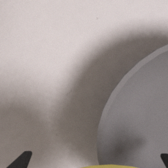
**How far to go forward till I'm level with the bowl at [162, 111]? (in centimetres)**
2

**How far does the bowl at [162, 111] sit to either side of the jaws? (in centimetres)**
right 5

